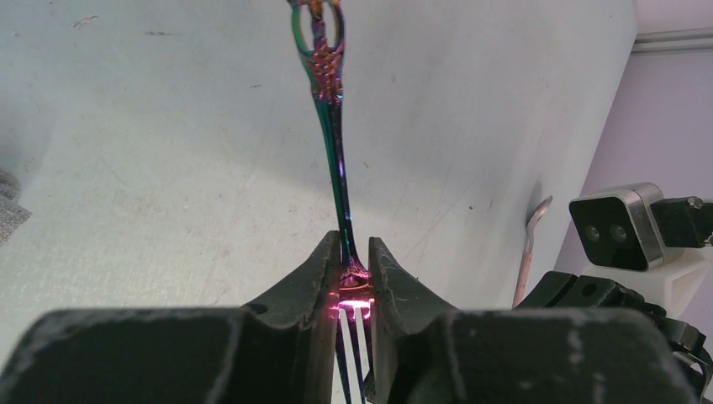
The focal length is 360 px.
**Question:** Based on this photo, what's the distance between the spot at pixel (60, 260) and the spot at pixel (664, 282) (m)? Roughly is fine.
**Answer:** 0.31m

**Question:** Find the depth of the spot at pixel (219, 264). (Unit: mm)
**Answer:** 245mm

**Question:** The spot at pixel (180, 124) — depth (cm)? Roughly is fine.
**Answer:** 21cm

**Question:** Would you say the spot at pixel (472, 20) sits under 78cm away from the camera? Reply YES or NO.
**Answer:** YES

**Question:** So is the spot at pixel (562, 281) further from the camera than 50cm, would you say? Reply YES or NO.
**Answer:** NO

